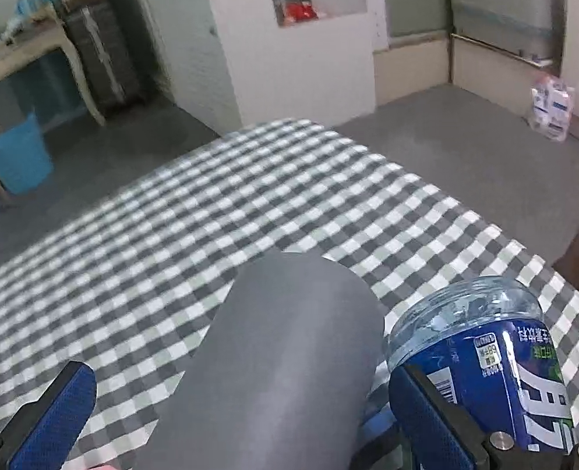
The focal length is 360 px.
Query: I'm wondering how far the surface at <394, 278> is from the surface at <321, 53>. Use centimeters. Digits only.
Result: 115.4
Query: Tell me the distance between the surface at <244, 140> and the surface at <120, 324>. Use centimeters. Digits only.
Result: 20.9
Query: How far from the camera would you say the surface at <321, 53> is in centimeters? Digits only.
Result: 114.5
